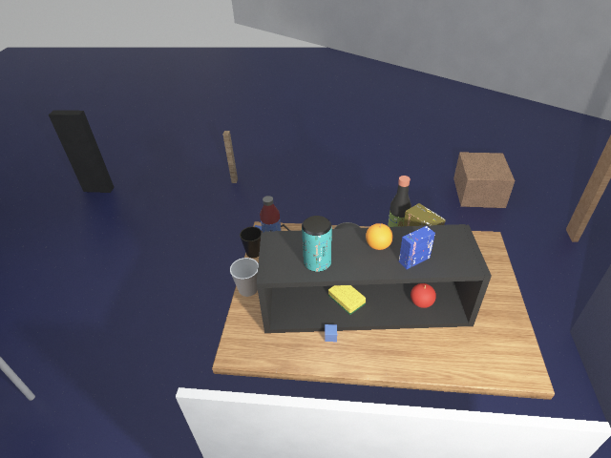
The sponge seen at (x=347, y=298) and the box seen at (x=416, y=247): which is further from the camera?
The sponge.

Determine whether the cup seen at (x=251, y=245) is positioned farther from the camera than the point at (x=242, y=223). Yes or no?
No.

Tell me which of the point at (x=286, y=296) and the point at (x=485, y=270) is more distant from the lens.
The point at (x=286, y=296).

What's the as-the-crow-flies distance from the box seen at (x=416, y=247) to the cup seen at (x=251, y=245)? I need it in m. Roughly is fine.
0.51 m.

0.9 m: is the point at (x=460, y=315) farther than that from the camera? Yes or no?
Yes.

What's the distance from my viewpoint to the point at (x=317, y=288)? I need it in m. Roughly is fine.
1.22 m.

